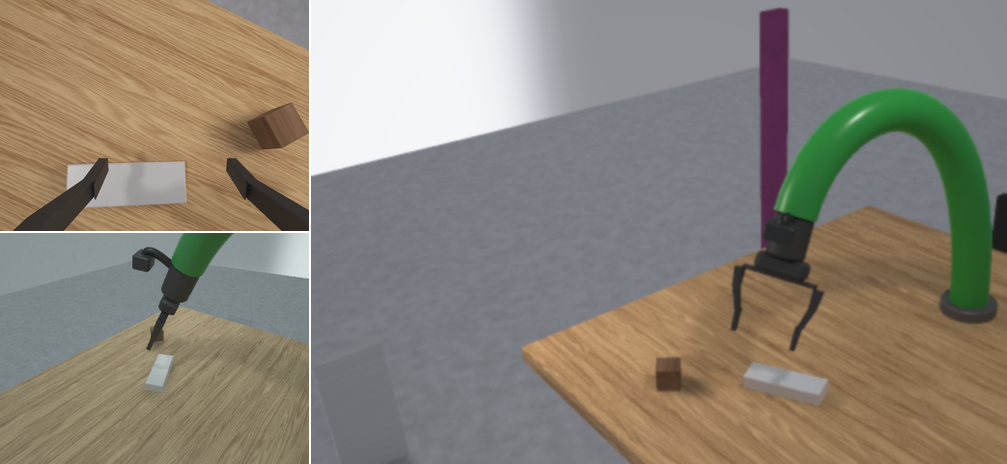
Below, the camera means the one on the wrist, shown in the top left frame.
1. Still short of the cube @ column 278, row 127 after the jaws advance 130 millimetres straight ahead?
No
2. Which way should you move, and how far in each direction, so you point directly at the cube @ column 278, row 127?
Right by 116 millimetres / up by 5 millimetres
